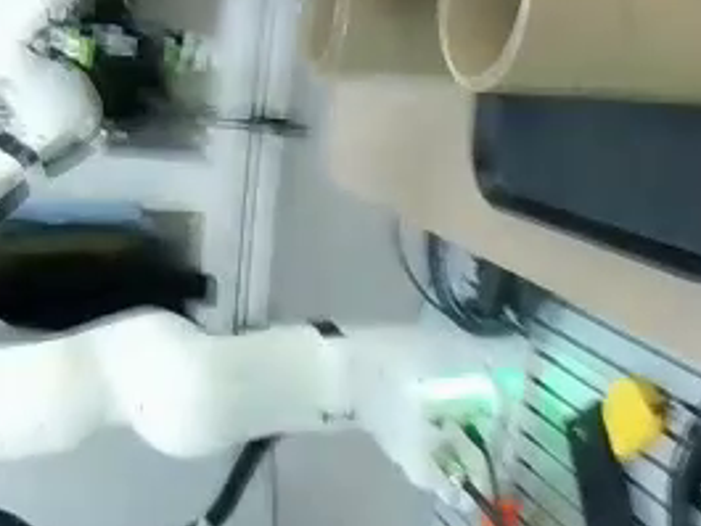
[request] Range to the spot at (3, 321) in m? A rough figure will do.
[reply] 4.0 m.
[request] Okay, the spot at (260, 51) versus the spot at (361, 315): which one's closer to the camera?
[reply] The spot at (361, 315).
[request] Checking: how far is the spot at (361, 315) from the spot at (11, 170) in m? A rough figure will do.
[reply] 2.3 m.
[request] the spot at (167, 196) or the spot at (11, 170) nearer to camera
[reply] The spot at (11, 170).
[request] What's the camera depth reading for the spot at (91, 471) in m? A rough figure will do.
[reply] 4.2 m.
[request] Tell me the distance from the viewpoint to the spot at (64, 516). (Unit: m) A rough figure will do.
[reply] 4.2 m.
[request] What's the as-the-crow-flies distance from the spot at (3, 321) to the spot at (91, 471) in m? A rough figure will do.
[reply] 0.8 m.
